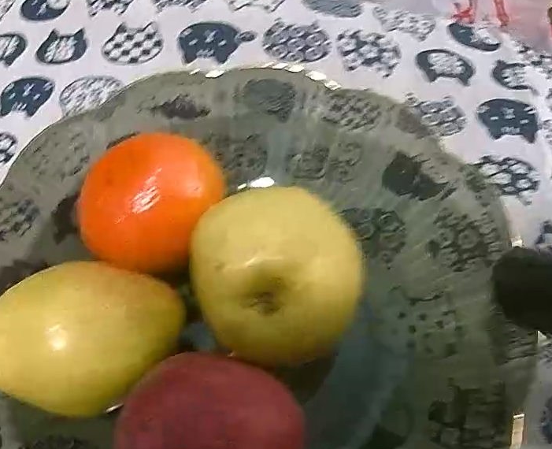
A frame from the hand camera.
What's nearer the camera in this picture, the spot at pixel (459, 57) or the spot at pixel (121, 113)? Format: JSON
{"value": "spot at pixel (121, 113)"}
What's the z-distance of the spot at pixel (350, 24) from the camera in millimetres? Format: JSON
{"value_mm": 310}
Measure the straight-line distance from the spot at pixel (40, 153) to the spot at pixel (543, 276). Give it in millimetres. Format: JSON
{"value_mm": 221}
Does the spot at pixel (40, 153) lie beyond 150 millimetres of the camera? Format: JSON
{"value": true}
